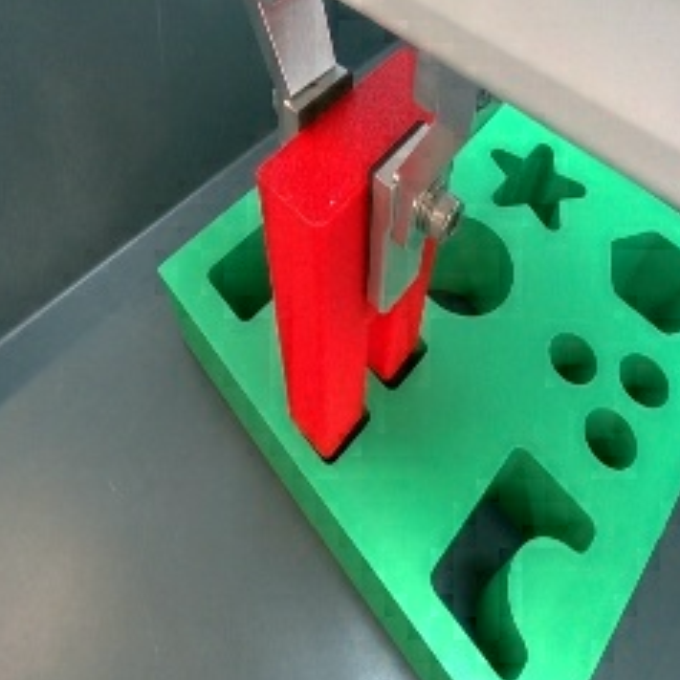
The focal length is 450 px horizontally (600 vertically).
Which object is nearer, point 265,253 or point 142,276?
point 265,253

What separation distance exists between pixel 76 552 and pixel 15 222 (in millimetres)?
149

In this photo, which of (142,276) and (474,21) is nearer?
(474,21)

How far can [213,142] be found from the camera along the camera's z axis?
0.324m

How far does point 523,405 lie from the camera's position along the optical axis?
201mm

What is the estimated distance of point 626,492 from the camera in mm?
185

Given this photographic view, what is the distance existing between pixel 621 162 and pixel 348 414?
0.130 metres

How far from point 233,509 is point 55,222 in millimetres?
175

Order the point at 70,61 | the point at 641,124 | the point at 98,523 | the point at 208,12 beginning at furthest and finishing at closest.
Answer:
the point at 208,12, the point at 70,61, the point at 98,523, the point at 641,124

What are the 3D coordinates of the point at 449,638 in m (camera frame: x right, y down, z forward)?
(0.039, 0.081, 0.161)

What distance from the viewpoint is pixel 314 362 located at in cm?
15.3

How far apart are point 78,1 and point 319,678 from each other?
0.940ft

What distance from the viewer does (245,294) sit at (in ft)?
0.867

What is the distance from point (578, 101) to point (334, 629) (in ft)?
0.632

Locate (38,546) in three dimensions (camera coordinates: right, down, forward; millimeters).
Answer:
(-151, 78, 219)

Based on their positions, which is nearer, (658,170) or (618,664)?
(658,170)

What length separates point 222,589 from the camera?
0.212 metres

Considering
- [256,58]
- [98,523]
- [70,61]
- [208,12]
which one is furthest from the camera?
[256,58]

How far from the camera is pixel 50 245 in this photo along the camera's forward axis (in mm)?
273

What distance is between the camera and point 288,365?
0.555 feet

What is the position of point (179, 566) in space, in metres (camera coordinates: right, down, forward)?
(-0.079, 0.083, 0.216)

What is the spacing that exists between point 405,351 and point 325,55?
102mm

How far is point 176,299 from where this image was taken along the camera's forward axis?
22.8 centimetres
